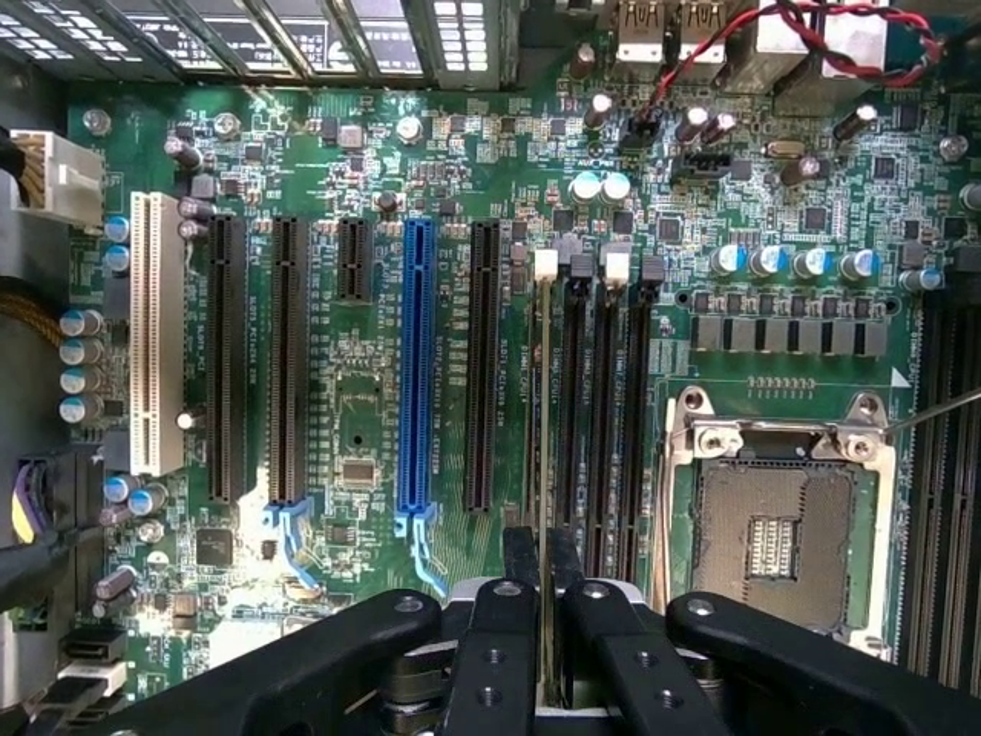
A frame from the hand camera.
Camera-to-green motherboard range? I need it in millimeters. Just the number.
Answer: 190
